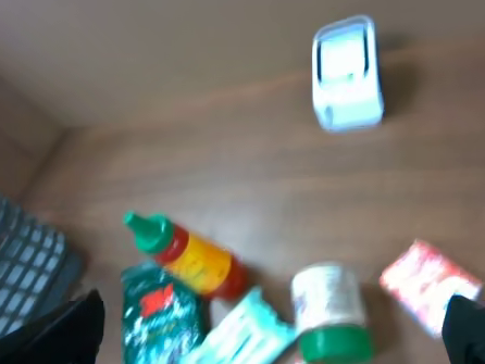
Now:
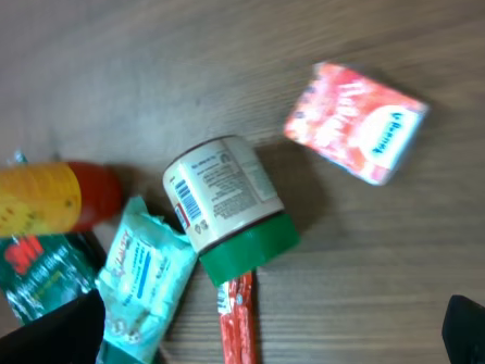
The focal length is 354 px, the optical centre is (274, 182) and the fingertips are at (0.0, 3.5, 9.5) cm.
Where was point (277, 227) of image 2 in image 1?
[360, 337]
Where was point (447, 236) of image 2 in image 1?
out of view
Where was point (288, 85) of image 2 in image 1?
[389, 251]
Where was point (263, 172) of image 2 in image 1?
[360, 299]
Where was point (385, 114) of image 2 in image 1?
[452, 283]
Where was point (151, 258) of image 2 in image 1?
[252, 336]
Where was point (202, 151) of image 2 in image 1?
[330, 268]
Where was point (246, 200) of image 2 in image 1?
[347, 309]
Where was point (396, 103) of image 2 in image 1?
[461, 277]
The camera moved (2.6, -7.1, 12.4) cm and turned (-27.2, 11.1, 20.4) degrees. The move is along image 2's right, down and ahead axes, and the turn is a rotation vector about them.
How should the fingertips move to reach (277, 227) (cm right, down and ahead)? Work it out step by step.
Match in image 1: (360, 337)
Lens distortion: small
With the camera's turn undone = (360, 337) rotated by (27.2, -11.1, -20.4) degrees = (302, 137)
Parallax in y = 137 − 227 = -90 px
Pixels from centre = 137 − 182 = -45 px
Depth = (focal length × move down − pixels from centre × move ahead) ÷ parallax = (354 × (-7.1) − (-45) × 12.4) ÷ (-90) = (-2513.4 − (-558)) ÷ (-90) = -1955.4 ÷ (-90) = 21.7 cm
Right of the camera = (x − centre x) × depth ÷ focal length = (277 − 274) × 21.7 ÷ 354 = 0.2 cm
Down from the camera = (y − centre y) × depth ÷ focal length = (227 − 182) × 21.7 ÷ 354 = 2.8 cm
From the fingertips = (right, down, depth) − fingertips = (0.2, 2.8, 21.7) − (0.0, 3.5, 9.5) = (0.2, -0.7, 12.2) cm
Would the fingertips close on that exact spot? no
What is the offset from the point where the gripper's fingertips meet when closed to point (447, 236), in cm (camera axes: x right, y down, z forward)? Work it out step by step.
Match in image 1: out of view, so can't triangulate
Depth by eye ≈ 22.5 cm
Right of the camera = (x − centre x) × depth ÷ focal length = (447 − 274) × 22.5 ÷ 354 = 11.0 cm
Down from the camera = (y − centre y) × depth ÷ focal length = (236 − 182) × 22.5 ÷ 354 = 3.4 cm
From the fingertips = (right, down, depth) − fingertips = (11.0, 3.4, 22.5) − (0.0, 3.5, 9.5) = (11.0, -0.1, 13.0) cm
Would the fingertips close on that exact spot? no
